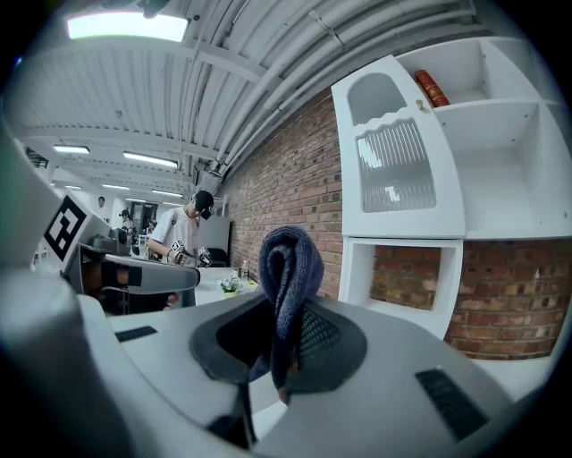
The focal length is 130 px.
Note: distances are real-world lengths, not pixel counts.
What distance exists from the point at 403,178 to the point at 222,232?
2303 millimetres

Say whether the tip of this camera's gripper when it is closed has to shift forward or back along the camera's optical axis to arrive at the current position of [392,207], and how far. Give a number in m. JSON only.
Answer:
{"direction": "forward", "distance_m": 0.166}

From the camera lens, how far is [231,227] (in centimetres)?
227.3

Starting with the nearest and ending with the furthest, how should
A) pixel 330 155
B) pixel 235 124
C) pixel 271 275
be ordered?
pixel 271 275 → pixel 330 155 → pixel 235 124

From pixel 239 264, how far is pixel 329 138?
1.828 metres

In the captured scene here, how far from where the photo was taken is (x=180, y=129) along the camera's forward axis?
1.664 meters

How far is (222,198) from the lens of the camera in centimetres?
309.9

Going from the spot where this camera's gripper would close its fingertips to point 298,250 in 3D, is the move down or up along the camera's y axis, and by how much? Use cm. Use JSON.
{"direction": "up", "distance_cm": 3.8}

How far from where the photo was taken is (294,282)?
7.9 cm

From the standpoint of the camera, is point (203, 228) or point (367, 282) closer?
point (367, 282)

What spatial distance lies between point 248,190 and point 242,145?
686 millimetres

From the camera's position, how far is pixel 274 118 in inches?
50.17

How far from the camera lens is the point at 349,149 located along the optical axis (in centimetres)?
36.5

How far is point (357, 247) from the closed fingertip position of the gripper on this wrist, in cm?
35.4

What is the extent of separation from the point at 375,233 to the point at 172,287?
0.392 meters

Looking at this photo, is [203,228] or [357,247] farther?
[203,228]

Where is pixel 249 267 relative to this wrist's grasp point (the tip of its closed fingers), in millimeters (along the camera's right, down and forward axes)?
(-410, 435, 1460)

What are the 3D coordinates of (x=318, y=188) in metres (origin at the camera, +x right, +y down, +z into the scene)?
(0.227, -0.254, 0.863)

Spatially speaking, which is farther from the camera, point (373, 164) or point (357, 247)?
point (357, 247)

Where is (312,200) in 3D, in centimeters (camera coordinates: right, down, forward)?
(19.0, -17.5, 89.7)

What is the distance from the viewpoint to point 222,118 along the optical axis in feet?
5.331

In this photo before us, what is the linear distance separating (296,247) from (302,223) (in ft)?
2.882

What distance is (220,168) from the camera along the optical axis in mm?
2509

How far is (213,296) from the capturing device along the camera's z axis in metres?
0.919

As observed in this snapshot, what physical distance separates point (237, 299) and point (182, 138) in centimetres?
310.8

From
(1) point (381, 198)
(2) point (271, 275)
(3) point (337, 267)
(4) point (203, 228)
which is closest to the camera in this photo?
(2) point (271, 275)

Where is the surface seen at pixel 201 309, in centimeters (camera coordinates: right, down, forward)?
(-4.7, 4.7, 6.3)
